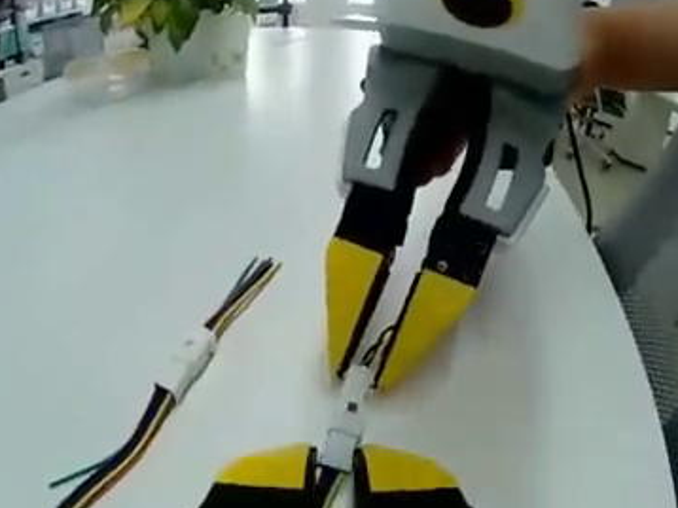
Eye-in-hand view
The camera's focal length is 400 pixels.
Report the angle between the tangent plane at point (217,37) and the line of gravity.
3°

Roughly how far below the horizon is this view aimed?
36°

